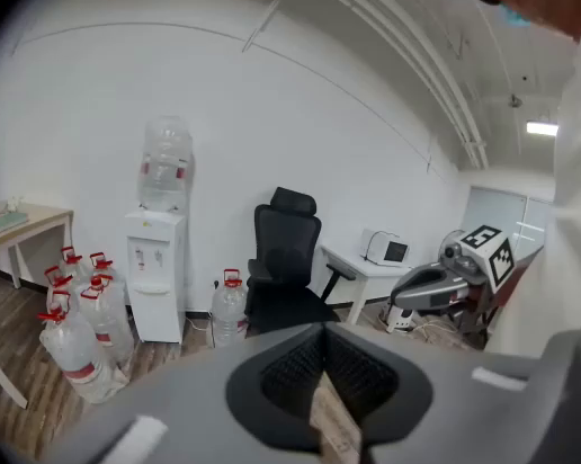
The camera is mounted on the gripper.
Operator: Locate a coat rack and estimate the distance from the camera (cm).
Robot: I don't see the coat rack anywhere in the frame.
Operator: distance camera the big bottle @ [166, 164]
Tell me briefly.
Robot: Seen from the camera, the big bottle @ [166, 164] lies at a depth of 78.7 centimeters.
